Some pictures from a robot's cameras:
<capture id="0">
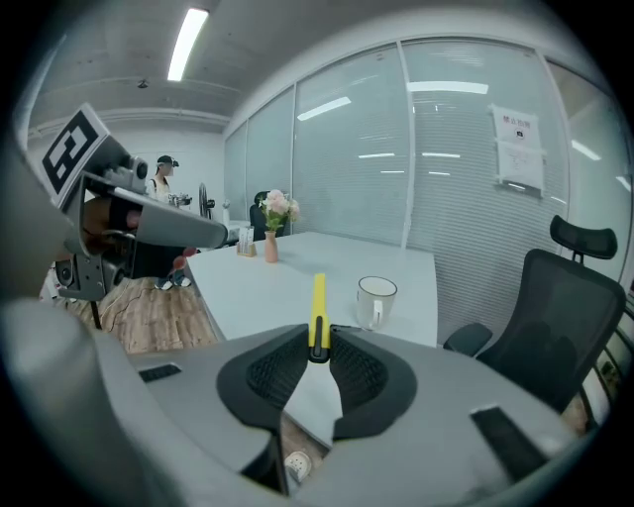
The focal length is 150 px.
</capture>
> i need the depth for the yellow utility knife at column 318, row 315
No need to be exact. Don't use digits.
Twelve centimetres.
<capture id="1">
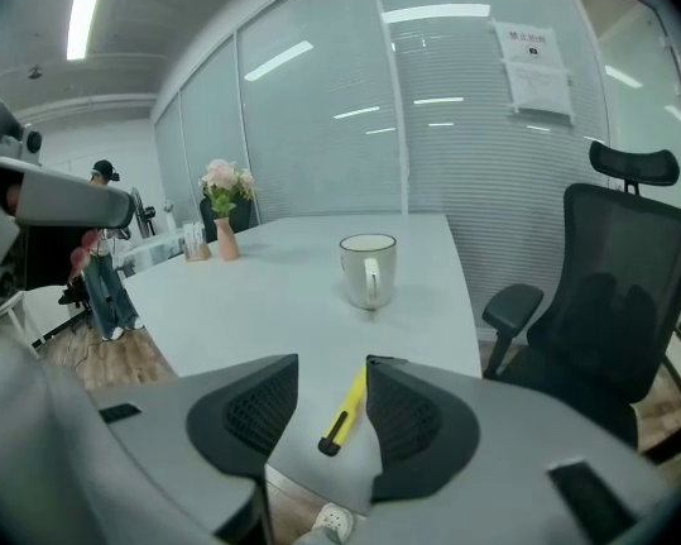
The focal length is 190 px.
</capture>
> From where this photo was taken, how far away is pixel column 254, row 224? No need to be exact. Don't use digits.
One hundred forty-six centimetres.
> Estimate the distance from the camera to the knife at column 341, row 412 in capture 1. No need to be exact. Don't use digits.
Fourteen centimetres.
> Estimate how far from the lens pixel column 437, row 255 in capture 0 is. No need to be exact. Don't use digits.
Eighty centimetres.
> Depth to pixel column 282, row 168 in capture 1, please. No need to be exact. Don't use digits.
One hundred fourteen centimetres.
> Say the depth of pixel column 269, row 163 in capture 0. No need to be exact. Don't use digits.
One hundred sixty-four centimetres.
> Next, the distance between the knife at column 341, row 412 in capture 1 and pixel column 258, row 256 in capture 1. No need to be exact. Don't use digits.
Fifty-two centimetres.
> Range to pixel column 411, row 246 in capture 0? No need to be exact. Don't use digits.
Ninety centimetres.
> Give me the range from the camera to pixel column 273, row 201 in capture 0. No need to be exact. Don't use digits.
Fifty-one centimetres.
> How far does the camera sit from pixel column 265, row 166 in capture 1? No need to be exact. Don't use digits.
One hundred nineteen centimetres.
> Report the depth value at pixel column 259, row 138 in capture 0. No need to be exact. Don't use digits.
One hundred sixty-nine centimetres.
